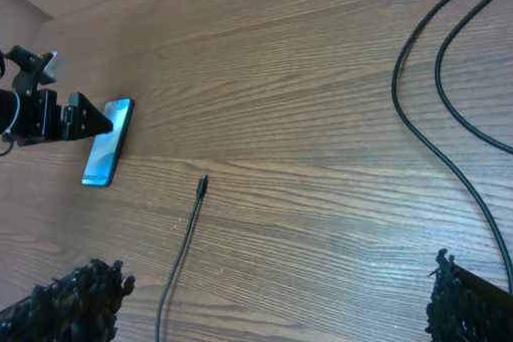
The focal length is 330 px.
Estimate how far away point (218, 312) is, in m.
0.36
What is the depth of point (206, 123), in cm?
46.6
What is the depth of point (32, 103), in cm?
42.7
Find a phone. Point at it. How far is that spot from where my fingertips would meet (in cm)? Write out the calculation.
Where the fingertips would meet: at (278, 279), depth: about 9.5 cm
Phone: at (117, 109), depth: about 56.8 cm
Ahead = object depth - fingertip depth = 56.8 - 9.5 = 47.3 cm
Right of the fingertips: about -28.2 cm
Down from the fingertips: about -12.2 cm
Straight-line distance = sqrt(ahead^2 + right^2 + down^2) = sqrt(47.3^2 + (-28.2)^2 + (-12.2)^2) = 56.4 cm
